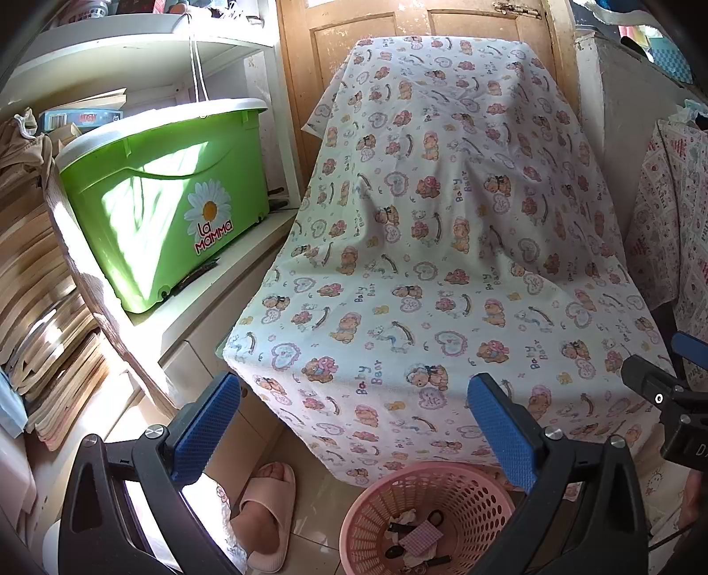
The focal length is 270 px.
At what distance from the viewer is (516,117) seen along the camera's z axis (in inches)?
12.08

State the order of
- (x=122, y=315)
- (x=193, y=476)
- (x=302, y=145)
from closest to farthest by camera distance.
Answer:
(x=193, y=476), (x=122, y=315), (x=302, y=145)

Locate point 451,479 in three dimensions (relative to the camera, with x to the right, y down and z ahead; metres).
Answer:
(0.156, 0.291, 0.338)

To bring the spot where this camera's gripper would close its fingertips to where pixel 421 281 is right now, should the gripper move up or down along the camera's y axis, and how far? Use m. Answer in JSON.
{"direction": "up", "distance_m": 0.052}

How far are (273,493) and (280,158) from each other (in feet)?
2.46

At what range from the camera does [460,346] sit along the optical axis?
0.25 m

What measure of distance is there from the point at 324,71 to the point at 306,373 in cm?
72.8

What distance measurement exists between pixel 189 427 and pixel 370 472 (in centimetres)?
42.1

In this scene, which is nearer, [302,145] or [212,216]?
[212,216]

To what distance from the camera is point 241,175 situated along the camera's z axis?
0.46m

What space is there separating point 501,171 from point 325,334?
30.0cm

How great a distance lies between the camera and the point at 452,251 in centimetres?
34.9

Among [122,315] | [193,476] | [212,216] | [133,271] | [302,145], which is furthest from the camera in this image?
[302,145]

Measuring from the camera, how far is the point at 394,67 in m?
0.35

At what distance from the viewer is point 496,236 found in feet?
1.08

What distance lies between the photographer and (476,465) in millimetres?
307

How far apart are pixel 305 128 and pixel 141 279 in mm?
445

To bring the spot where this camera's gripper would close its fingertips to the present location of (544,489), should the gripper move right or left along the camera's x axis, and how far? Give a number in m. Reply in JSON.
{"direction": "right", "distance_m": 0.045}

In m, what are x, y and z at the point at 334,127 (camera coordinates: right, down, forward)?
(-0.033, -0.311, 0.433)

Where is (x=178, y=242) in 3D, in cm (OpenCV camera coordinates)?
(-26.8, -8.2, 35.3)

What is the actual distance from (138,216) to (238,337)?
22.0 centimetres

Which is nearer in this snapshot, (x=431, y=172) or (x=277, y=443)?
(x=431, y=172)

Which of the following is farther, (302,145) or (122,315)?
(302,145)

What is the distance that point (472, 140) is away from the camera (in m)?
0.30

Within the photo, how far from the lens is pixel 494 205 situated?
31.4 cm

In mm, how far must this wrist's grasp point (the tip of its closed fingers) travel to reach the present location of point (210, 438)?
75

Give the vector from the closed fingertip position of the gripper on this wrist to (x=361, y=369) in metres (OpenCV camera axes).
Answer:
(0.008, 0.032, 0.111)
